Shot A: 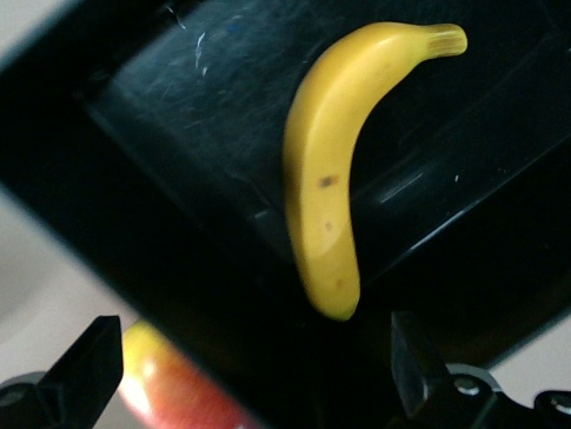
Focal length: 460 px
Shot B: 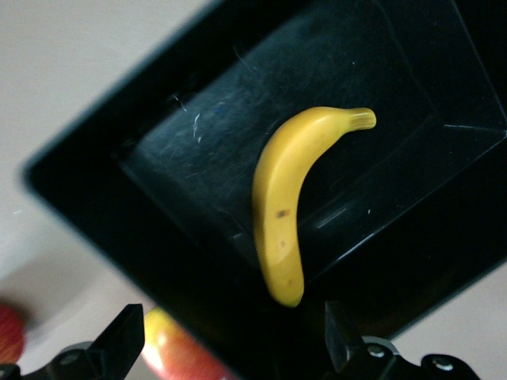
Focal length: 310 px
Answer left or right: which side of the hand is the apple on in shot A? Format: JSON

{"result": "left"}

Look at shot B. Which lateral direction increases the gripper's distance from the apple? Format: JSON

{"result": "right"}

